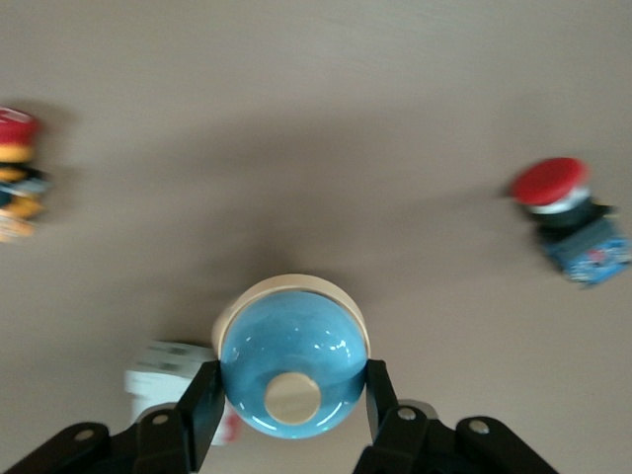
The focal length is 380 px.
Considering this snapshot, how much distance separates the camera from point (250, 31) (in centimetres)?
21.3

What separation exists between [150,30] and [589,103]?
0.26 metres

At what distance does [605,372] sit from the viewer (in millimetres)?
293

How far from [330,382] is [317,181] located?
142mm

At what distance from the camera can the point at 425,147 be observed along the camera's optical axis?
9.24 inches

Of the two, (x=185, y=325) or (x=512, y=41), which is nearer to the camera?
(x=512, y=41)

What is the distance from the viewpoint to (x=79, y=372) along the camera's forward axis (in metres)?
0.31

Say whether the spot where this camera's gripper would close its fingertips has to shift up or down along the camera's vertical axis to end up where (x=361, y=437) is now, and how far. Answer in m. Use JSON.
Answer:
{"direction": "down", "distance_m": 0.111}

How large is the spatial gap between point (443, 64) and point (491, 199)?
89mm

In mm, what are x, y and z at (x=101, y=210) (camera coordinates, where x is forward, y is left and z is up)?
(256, 147, 19)

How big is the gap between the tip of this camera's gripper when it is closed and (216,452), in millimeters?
234

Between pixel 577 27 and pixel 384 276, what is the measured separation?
0.18m

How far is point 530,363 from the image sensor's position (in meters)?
0.29

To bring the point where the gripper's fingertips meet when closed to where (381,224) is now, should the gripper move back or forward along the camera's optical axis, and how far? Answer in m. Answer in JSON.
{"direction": "forward", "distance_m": 0.091}

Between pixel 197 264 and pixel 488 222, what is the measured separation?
20.1 cm

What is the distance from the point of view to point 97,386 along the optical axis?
0.31m

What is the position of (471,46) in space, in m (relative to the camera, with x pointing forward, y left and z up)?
(0.213, -0.086, 0.108)

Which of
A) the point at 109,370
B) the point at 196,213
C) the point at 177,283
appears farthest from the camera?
the point at 109,370

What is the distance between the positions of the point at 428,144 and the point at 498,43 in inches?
2.56

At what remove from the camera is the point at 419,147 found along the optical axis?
23.5cm

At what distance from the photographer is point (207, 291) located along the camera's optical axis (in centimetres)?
27.7

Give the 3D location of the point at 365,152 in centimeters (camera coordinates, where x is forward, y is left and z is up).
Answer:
(23.7, -3.0, 5.3)

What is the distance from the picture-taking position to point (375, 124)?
0.23m

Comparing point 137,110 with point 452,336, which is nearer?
point 137,110

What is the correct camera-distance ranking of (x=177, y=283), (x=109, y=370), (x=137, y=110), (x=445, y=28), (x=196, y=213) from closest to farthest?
1. (x=445, y=28)
2. (x=137, y=110)
3. (x=196, y=213)
4. (x=177, y=283)
5. (x=109, y=370)

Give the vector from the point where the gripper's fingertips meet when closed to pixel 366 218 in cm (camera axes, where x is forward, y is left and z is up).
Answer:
(9.0, -4.3, 7.3)

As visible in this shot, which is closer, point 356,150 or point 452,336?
point 356,150
